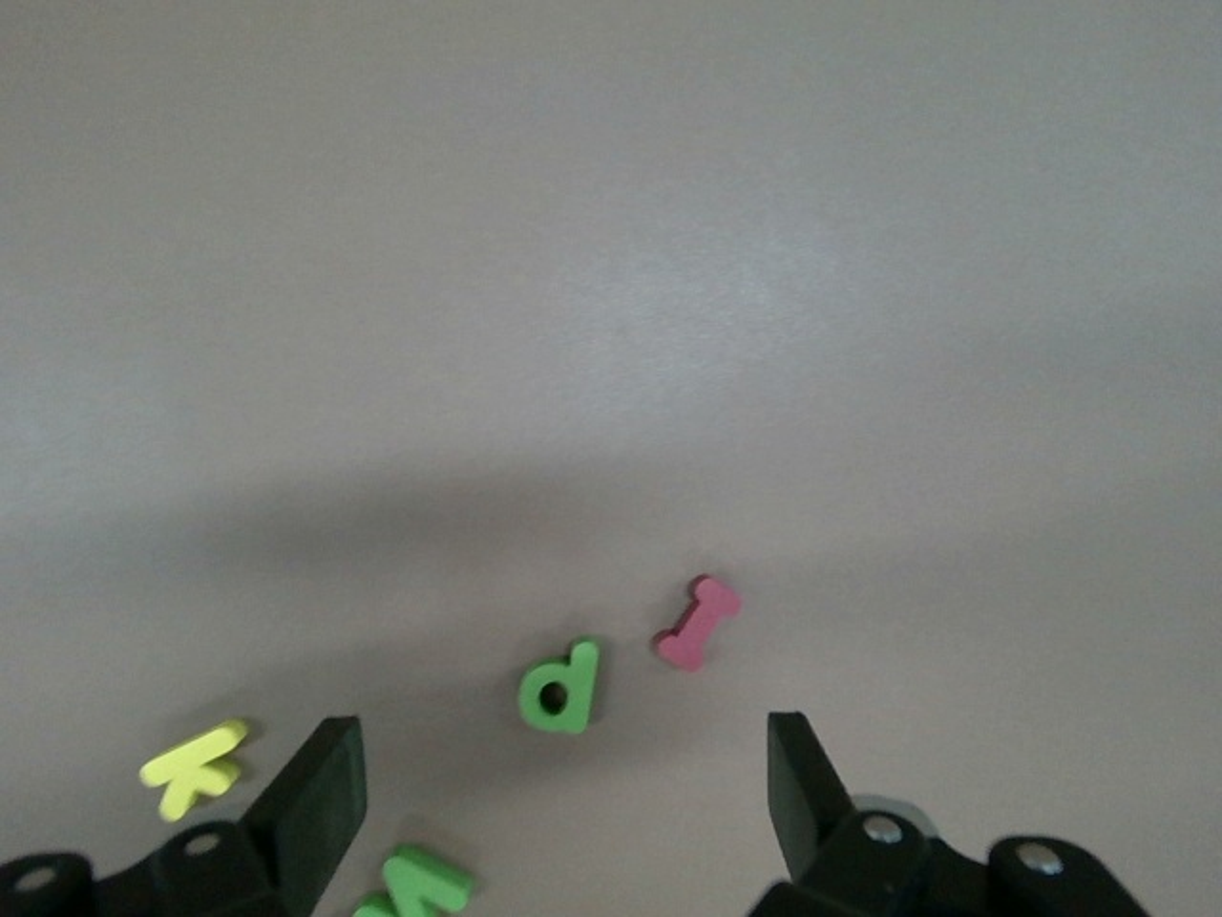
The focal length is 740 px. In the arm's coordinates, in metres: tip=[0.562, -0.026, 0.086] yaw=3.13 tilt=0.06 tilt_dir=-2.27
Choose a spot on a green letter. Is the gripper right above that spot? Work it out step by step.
Green letter: pixel (424, 889)
Spot straight below the gripper: (570, 617)
Error right in the image ≈ -0.052 m
Error up in the image ≈ -0.093 m
Image right, in the arm's axes = (cos(yaw), sin(yaw)) = (cos(3.13), sin(3.13)) = (-1.000, 0.012)
Image up, in the arm's axes = (-sin(yaw), cos(yaw)) = (-0.012, -1.000)
Move = error right * image right + error up * image up = -0.052 * (-1.000, 0.012) + (-0.093) * (-0.012, -1.000) = (0.053, 0.092) m
New position = tip + move = (0.562, -0.026) + (0.053, 0.092) = (0.615, 0.066) m
Length of the move = sqrt(0.053^2 + 0.092^2) = 0.106 m
Lined up (within 0.02 m)? 0.106 >= 0.02, so no
